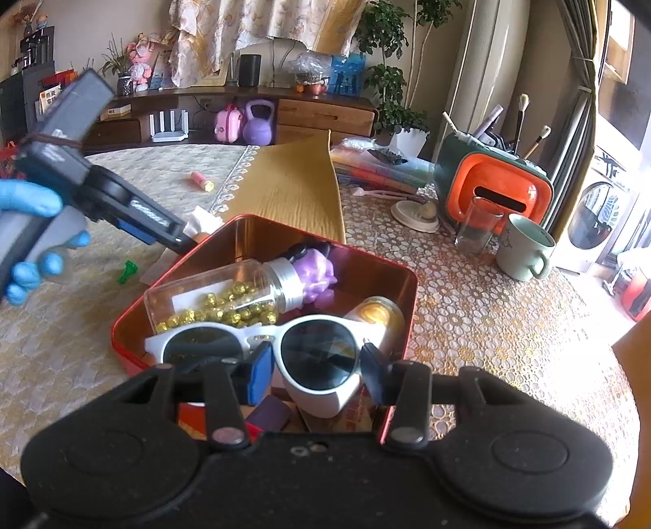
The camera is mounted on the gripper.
Okay, the purple toy near <315, 273> versus the orange-and-green holder near <496, 191>: which one's closer to the camera?
the purple toy
Tell me the distance between the camera and the surface at <188, 53>. [inches]
52.2 inches
How far back from the lens is the surface at <516, 317>? [inches]
13.2 inches
Pick the farther one: the green mug near <525, 252> or the pink tube near <202, 181>.
the pink tube
Between the red tin box near <261, 228> and the yellow-lidded jar near <374, 313>, which is nearer the lens?
the yellow-lidded jar
Estimate the depth separation of the surface at <483, 67> relative to the white dish near <415, 214>. [inches]
24.6 inches
How far is the surface at <387, 274> from where the picture was taken? [inches]
10.7 inches
Compared with the surface at <496, 81>, is the surface at <245, 184> closer to the camera? Answer yes or no.
yes
